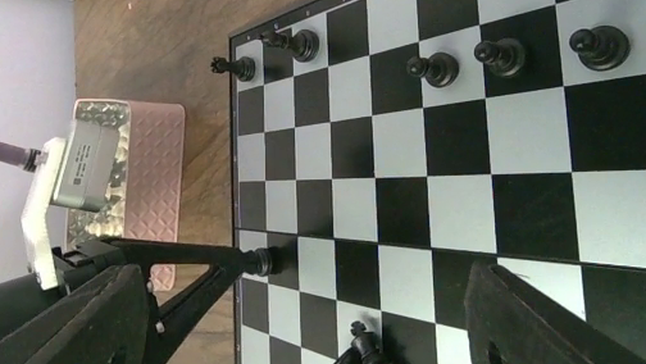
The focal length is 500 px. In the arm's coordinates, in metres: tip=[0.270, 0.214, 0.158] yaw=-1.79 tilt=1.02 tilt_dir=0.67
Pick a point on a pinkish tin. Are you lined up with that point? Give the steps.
Pinkish tin: pixel (140, 162)
Going straight down, the gripper lands at: (592, 245)
Gap right in the picture ≈ -0.345 m
Gap up in the picture ≈ 0.038 m
Picture right, in the arm's axes = (cos(yaw), sin(yaw)) = (cos(-1.79), sin(-1.79)) = (-0.217, -0.976)
Picture up, in the arm's axes = (-sin(yaw), cos(yaw)) = (0.976, -0.217)
Move = gap right × picture right + gap up × picture up = -0.345 × (-0.217, -0.976) + 0.038 × (0.976, -0.217) = (0.112, 0.328) m
Goal = tip + move = (0.270, 0.214) + (0.112, 0.328) = (0.382, 0.542) m
Length of the move = √(0.112² + 0.328²) = 0.347 m
Lined up (within 0.02 m)? 0.347 ≥ 0.02, so no
